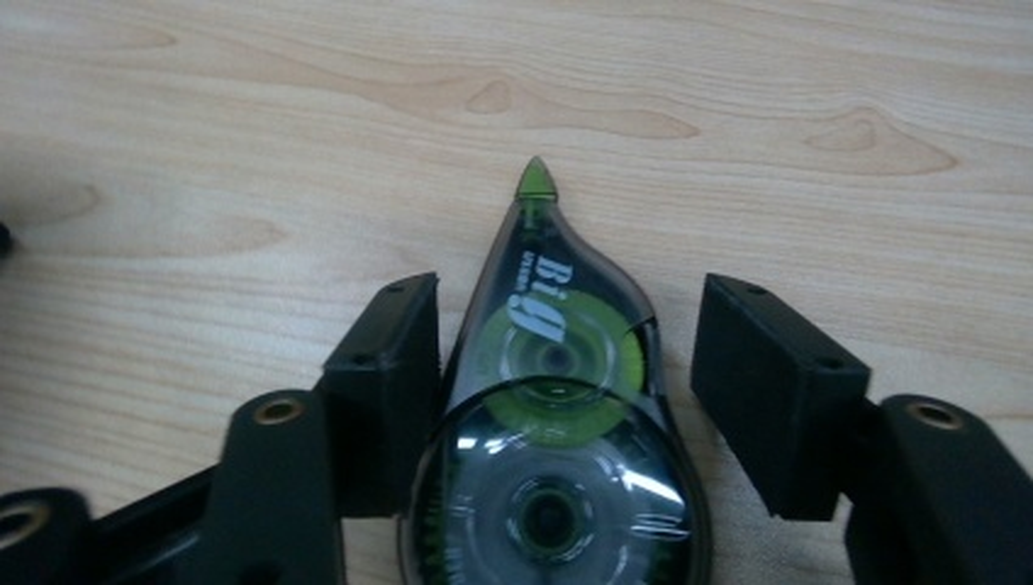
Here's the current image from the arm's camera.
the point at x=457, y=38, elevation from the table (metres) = 0.00
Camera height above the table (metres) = 0.10
